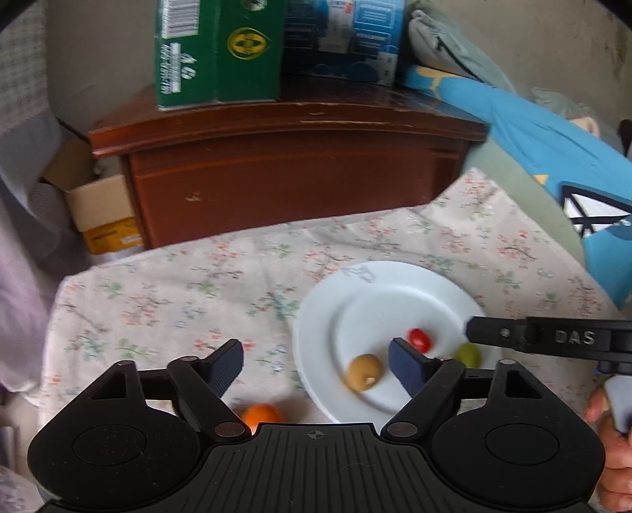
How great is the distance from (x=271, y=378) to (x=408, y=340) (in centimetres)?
12.7

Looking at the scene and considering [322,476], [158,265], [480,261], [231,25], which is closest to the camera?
[322,476]

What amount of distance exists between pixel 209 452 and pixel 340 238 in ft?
1.06

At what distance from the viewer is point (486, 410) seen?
0.203 feet

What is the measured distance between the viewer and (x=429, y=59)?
15.62 inches

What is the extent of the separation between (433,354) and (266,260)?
19.9cm

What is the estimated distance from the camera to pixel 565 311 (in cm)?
26.8

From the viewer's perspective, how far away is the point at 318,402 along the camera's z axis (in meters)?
0.21

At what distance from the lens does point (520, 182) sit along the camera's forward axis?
1.029ft

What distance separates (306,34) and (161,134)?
360 mm

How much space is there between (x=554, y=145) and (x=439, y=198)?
0.20 metres

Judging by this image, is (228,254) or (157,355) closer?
(157,355)

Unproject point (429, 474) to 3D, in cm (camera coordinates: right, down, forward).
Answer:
(2.2, 4.0, 4.5)

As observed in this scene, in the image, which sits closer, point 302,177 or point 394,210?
point 302,177

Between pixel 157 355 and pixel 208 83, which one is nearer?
pixel 208 83

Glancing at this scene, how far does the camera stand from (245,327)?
264 mm

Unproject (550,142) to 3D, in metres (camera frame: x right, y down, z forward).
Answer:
(0.288, -0.162, 0.252)

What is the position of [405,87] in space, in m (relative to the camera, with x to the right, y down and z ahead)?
(0.173, -0.364, 0.477)

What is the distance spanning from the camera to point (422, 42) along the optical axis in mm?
360

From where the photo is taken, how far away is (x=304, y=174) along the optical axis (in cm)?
32.0

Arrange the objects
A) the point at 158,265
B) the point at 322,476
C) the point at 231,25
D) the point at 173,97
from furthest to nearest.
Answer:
the point at 158,265 → the point at 173,97 → the point at 231,25 → the point at 322,476

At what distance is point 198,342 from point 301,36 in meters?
0.51

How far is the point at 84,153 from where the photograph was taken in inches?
17.03
